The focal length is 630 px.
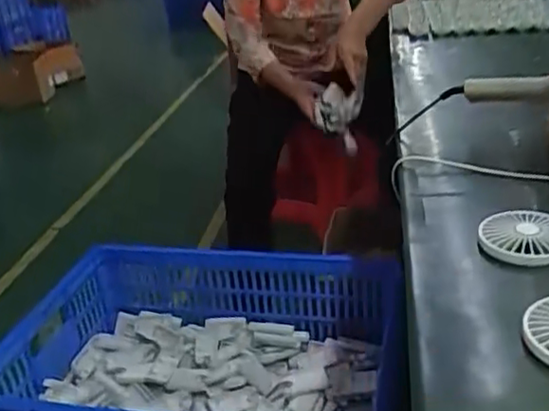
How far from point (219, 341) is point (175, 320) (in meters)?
0.107

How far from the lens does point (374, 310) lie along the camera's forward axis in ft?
4.055

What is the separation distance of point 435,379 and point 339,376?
0.781 m

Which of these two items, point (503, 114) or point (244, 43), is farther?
point (244, 43)

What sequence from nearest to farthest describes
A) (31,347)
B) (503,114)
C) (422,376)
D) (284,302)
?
(422,376) → (503,114) → (31,347) → (284,302)

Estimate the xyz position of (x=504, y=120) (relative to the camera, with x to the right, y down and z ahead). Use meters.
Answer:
(0.322, -0.119, 0.861)

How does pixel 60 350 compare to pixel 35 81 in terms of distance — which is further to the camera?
pixel 35 81

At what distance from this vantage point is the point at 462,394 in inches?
16.26

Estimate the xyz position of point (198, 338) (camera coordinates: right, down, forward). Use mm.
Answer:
(-148, 261, 1234)

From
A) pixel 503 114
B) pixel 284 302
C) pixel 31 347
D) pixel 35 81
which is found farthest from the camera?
pixel 35 81

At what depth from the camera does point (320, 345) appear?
4.115 feet

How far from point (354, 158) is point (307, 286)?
33.2 centimetres

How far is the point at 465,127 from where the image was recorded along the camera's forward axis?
879mm

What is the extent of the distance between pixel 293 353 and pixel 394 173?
21.88 inches

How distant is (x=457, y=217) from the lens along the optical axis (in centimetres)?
65.6

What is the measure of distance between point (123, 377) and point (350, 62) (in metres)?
0.773

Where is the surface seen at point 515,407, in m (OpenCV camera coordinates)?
(0.158, 0.133, 0.401)

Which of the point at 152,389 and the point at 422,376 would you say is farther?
the point at 152,389

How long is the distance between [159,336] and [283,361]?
0.808 ft

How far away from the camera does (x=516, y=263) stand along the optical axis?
0.557 meters

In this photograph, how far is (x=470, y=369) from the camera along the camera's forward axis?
43.1 centimetres

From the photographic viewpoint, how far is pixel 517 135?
2.888ft

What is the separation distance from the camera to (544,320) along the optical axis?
1.514ft
